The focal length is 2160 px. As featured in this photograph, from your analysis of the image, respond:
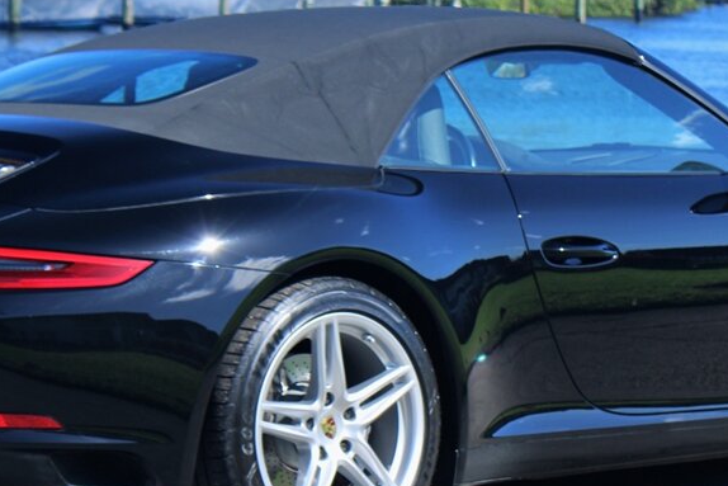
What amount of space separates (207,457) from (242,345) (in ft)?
0.86

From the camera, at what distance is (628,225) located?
567cm

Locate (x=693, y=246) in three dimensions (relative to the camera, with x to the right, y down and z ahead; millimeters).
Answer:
(880, 10, 5783)

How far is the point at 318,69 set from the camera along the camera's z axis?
555 cm

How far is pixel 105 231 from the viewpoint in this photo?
481cm

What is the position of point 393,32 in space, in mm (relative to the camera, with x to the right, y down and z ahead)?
(78, -554, 5700)

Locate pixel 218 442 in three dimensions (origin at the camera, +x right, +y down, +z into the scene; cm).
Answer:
(-32, 45, 484)

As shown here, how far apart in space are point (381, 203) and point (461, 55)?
658 millimetres

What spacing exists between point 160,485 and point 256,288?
0.49 m

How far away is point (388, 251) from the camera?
5.16 metres

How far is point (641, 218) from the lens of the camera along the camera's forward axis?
5.71 m

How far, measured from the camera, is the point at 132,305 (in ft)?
15.6

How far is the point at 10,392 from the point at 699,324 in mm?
2002

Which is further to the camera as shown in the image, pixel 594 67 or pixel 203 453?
pixel 594 67

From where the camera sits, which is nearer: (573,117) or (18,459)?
(18,459)

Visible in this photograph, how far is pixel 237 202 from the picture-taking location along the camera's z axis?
502cm

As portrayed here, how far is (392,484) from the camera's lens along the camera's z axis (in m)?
5.21

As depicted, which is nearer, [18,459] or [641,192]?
[18,459]

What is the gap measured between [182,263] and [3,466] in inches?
23.4

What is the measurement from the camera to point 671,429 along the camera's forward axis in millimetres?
5781

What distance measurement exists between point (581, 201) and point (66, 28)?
72.0 metres
